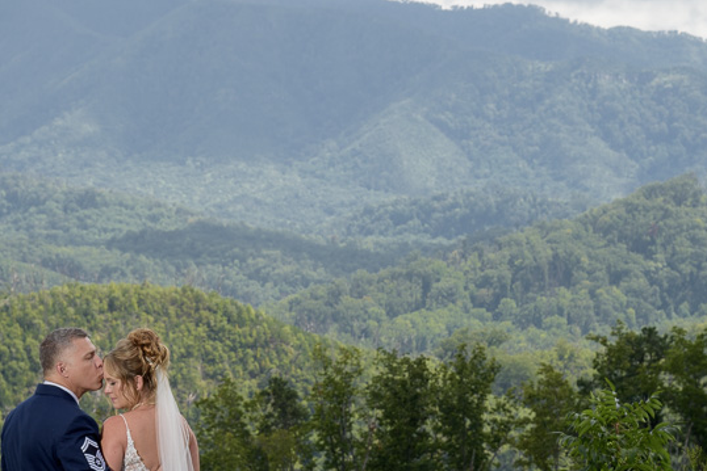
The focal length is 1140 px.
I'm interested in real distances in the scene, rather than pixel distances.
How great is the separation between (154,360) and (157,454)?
449 millimetres

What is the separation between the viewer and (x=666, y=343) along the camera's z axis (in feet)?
145

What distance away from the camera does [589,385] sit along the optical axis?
137 feet

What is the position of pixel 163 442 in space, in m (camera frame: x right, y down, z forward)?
(-0.90, 0.98, 5.30)

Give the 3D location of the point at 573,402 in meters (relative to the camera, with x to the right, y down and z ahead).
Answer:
(8.05, 6.14, 41.58)

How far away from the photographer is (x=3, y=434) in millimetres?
5282

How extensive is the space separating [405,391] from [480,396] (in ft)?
10.5

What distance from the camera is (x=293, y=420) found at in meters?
51.0

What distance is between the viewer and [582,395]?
39.1 metres

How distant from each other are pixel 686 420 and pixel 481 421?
365 inches

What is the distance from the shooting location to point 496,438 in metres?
43.9

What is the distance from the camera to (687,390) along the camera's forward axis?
38.7m

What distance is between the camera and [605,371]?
135 ft

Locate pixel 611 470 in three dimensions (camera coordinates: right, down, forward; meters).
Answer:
(1.57, 1.44, 6.90)

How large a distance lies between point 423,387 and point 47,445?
1643 inches

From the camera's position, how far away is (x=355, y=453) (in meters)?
45.7
